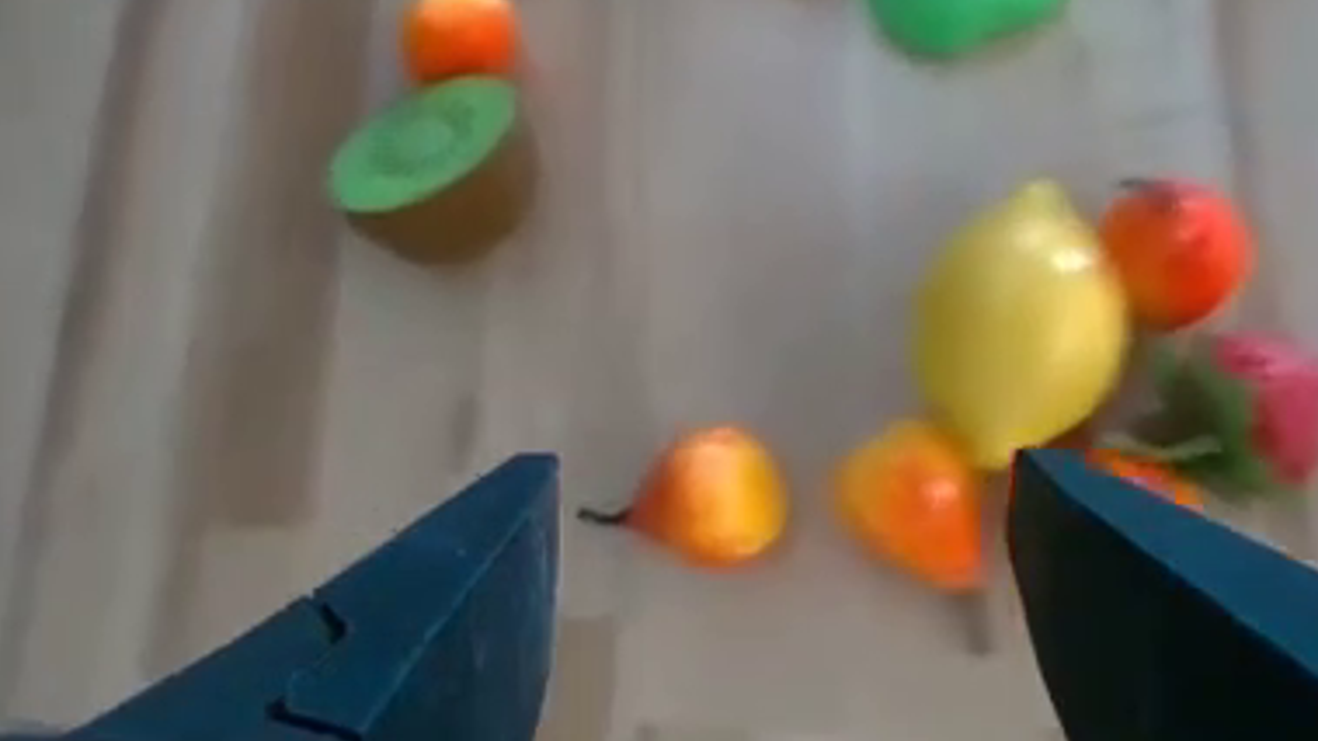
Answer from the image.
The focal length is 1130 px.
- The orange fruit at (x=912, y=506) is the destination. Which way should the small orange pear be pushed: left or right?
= right
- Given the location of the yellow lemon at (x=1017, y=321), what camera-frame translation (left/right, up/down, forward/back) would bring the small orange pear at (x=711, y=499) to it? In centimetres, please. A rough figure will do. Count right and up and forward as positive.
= [6, 4, -1]
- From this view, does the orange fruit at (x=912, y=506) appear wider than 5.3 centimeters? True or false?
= False
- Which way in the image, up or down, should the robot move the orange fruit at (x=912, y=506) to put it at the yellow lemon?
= up
